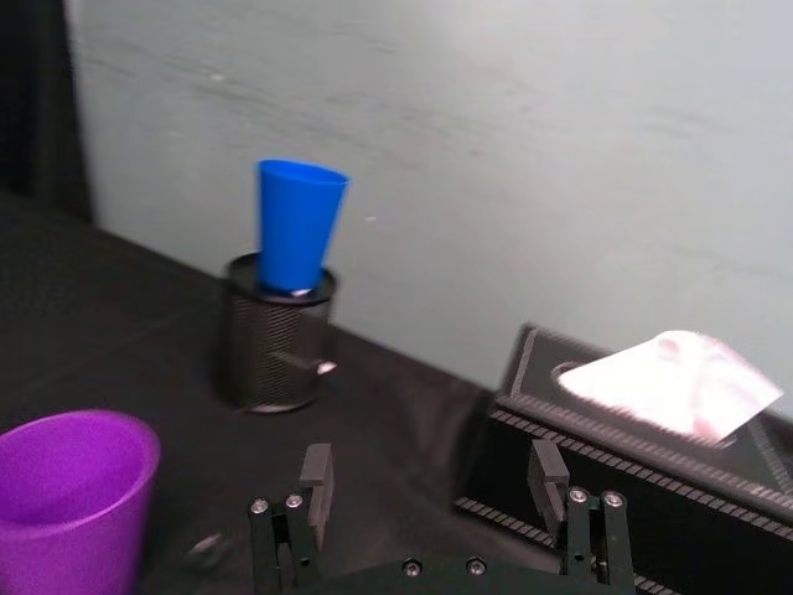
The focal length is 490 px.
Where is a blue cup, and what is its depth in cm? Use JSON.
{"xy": [301, 195], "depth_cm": 31.1}
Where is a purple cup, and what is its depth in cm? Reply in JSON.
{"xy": [78, 470], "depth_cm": 22.5}
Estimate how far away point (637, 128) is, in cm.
57.8
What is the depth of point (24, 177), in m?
0.835
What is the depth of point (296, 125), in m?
0.757
